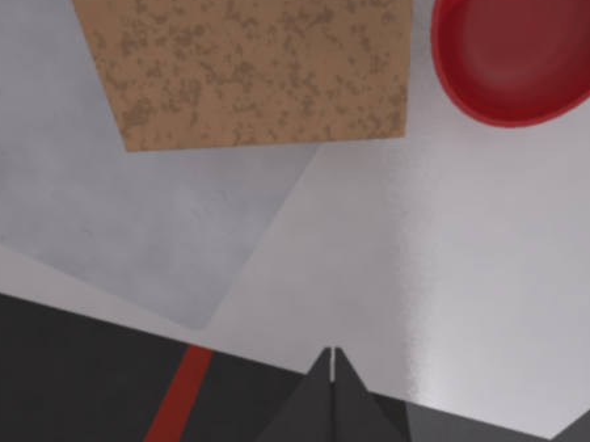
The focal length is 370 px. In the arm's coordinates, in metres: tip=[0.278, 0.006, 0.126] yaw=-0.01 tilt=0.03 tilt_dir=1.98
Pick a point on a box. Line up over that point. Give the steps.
Box: at (248, 47)
Where the gripper would land: (337, 208)
Gap right in the picture ≈ -0.032 m
Gap up in the picture ≈ 0.089 m
Picture right, in the arm's axes = (cos(yaw), sin(yaw)) = (cos(-0.01), sin(-0.01)) = (1.000, -0.010)
Picture up, in the arm's axes = (-sin(yaw), cos(yaw)) = (0.010, 1.000)
Move = gap right × picture right + gap up × picture up = -0.032 × (1.000, -0.010) + 0.089 × (0.010, 1.000) = (-0.031, 0.089) m
New position = tip + move = (0.278, 0.006) + (-0.031, 0.089) = (0.247, 0.095) m
Distance to move = √((-0.031)² + 0.089²) = 0.094 m
Lined up before moving (within 0.02 m)? 0.094 ≥ 0.02, so no
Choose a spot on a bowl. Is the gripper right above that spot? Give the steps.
Bowl: at (536, 33)
Where the gripper would land: (337, 208)
Gap right in the picture ≈ 0.089 m
Gap up in the picture ≈ 0.091 m
Picture right, in the arm's axes = (cos(yaw), sin(yaw)) = (cos(-0.01), sin(-0.01)) = (1.000, -0.010)
Picture up, in the arm's axes = (-sin(yaw), cos(yaw)) = (0.010, 1.000)
Move = gap right × picture right + gap up × picture up = 0.089 × (1.000, -0.010) + 0.091 × (0.010, 1.000) = (0.090, 0.090) m
New position = tip + move = (0.278, 0.006) + (0.090, 0.090) = (0.368, 0.096) m
Distance to move = √(0.090² + 0.090²) = 0.127 m
Lined up (within 0.02 m)? 0.127 ≥ 0.02, so no
